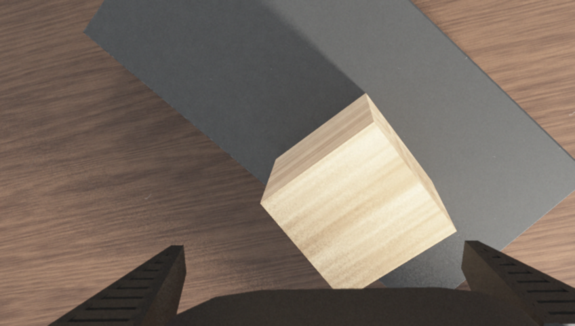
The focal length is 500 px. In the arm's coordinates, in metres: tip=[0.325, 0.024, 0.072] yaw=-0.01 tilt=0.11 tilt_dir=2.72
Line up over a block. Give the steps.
Block: at (355, 198)
Where the gripper would land: (326, 210)
Offset right in the image ≈ 0.010 m
Offset up in the image ≈ 0.005 m
Image right, in the arm's axes = (cos(yaw), sin(yaw)) = (cos(-0.01), sin(-0.01)) = (1.000, -0.010)
Image up, in the arm's axes = (-sin(yaw), cos(yaw)) = (0.010, 1.000)
Move = offset right × image right + offset up × image up = 0.010 × (1.000, -0.010) + 0.005 × (0.010, 1.000) = (0.010, 0.005) m
Target = tip + move = (0.325, 0.024) + (0.010, 0.005) = (0.335, 0.029) m
Distance to move = √(0.010² + 0.005²) = 0.011 m
Already lined up (within 0.02 m)? 0.011 < 0.02, so yes
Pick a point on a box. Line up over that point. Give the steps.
Box: at (321, 68)
Where the gripper would land: (326, 210)
Offset right in the image ≈ -0.003 m
Offset up in the image ≈ 0.043 m
Image right, in the arm's axes = (cos(yaw), sin(yaw)) = (cos(-0.01), sin(-0.01)) = (1.000, -0.010)
Image up, in the arm's axes = (-sin(yaw), cos(yaw)) = (0.010, 1.000)
Move = offset right × image right + offset up × image up = -0.003 × (1.000, -0.010) + 0.043 × (0.010, 1.000) = (-0.003, 0.043) m
Target = tip + move = (0.325, 0.024) + (-0.003, 0.043) = (0.322, 0.067) m
Distance to move = √((-0.003)² + 0.043²) = 0.043 m
Already lined up (within 0.02 m)? 0.043 ≥ 0.02, so no
